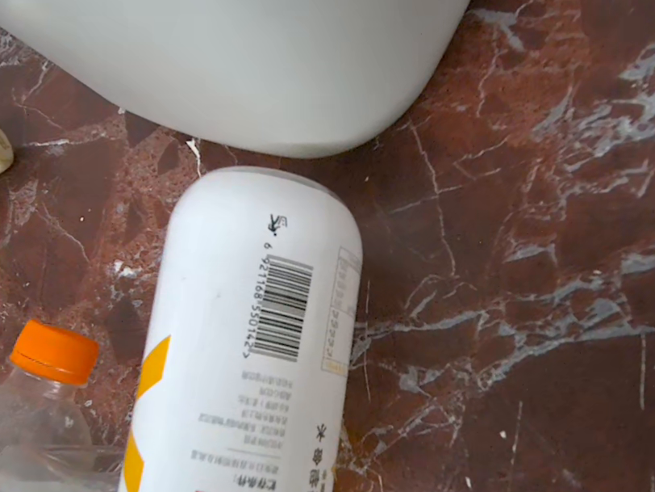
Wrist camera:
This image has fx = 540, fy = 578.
> Does this frame include the white-label bottle? Return a boolean.
True
> Depth to the surface at [616, 405], please.
The depth is 16 cm.
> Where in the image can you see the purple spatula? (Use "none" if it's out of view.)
none
